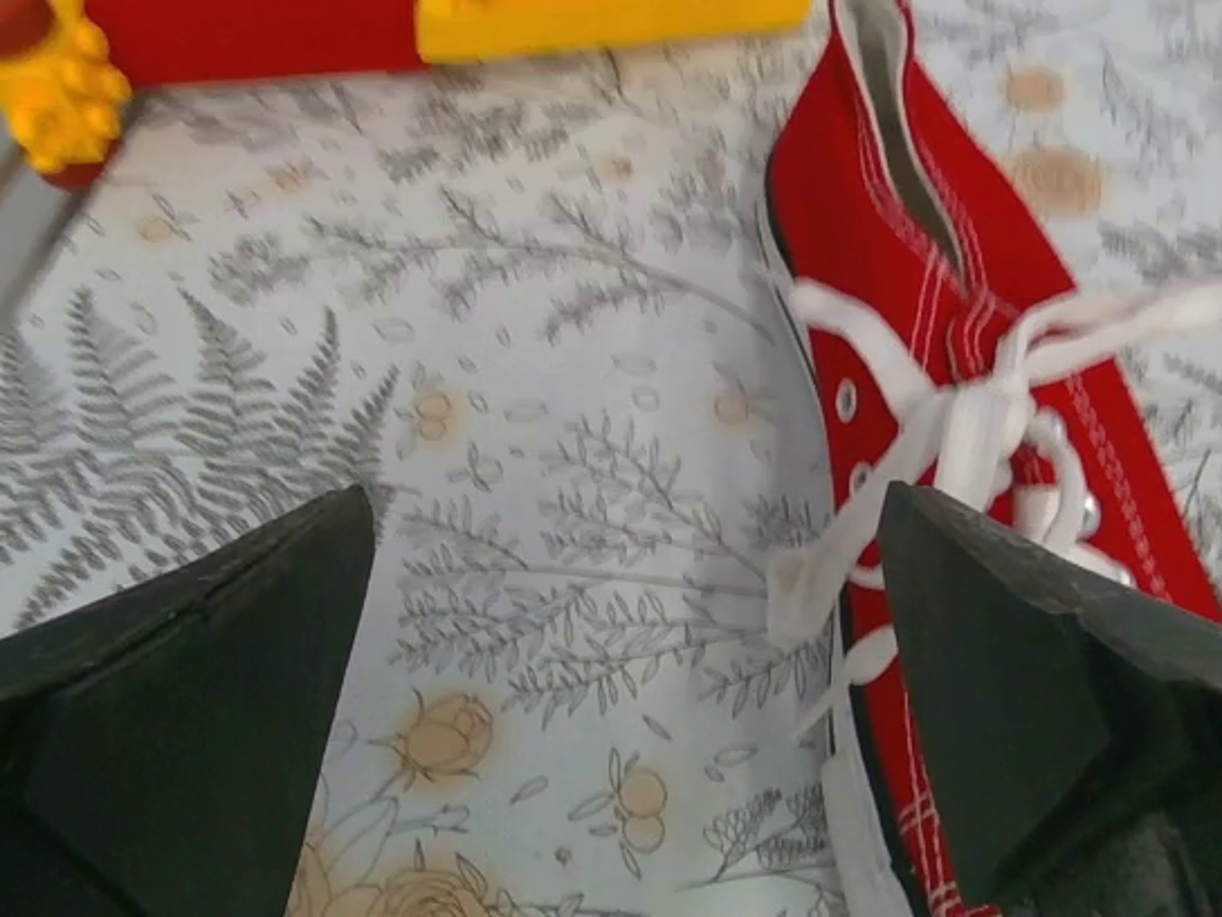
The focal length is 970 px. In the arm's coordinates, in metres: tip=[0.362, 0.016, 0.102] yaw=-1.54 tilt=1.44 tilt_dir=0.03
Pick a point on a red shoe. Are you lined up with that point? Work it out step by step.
Red shoe: at (976, 398)
Going straight down, the gripper lands at: (616, 670)
Error right in the image ≈ 0.064 m
Error up in the image ≈ 0.027 m
Image right, in the arm's axes = (cos(yaw), sin(yaw)) = (cos(-1.54), sin(-1.54)) = (0.031, -1.000)
Image up, in the arm's axes = (-sin(yaw), cos(yaw)) = (1.000, 0.031)
Move = error right × image right + error up × image up = 0.064 × (0.031, -1.000) + 0.027 × (1.000, 0.031) = (0.029, -0.063) m
New position = tip + move = (0.362, 0.016) + (0.029, -0.063) = (0.391, -0.047) m
Distance to move = √(0.029² + (-0.063)²) = 0.069 m
Lined up (within 0.02 m)? 0.069 ≥ 0.02, so no
